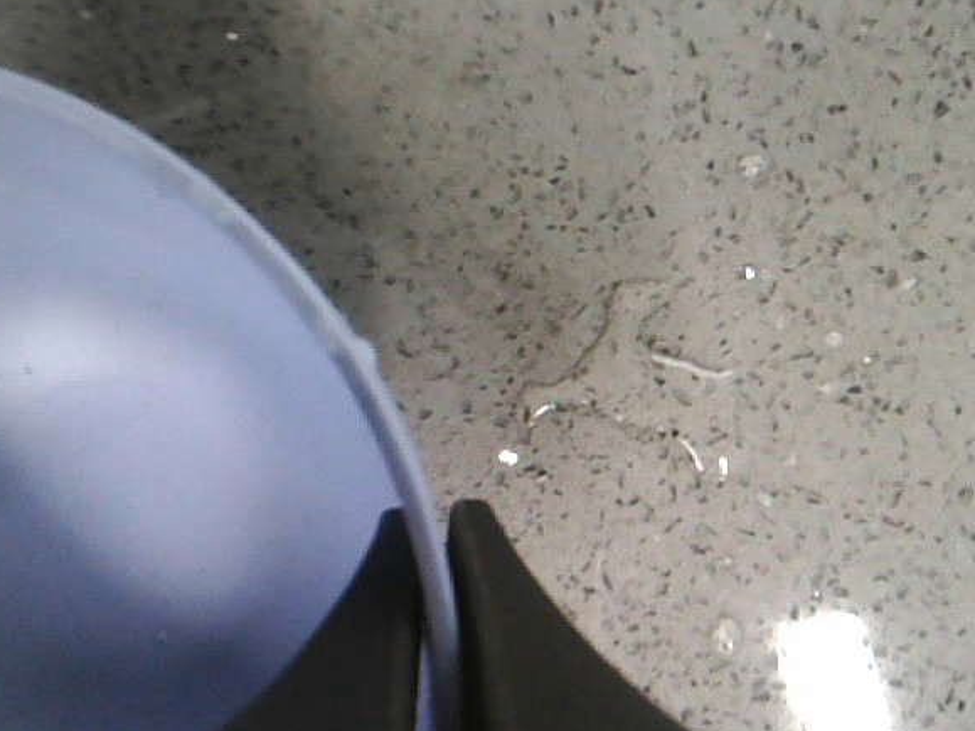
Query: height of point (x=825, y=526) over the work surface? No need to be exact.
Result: 0.00 metres
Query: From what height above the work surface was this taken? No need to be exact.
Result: 0.18 metres
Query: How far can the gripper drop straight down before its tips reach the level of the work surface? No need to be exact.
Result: 0.06 metres
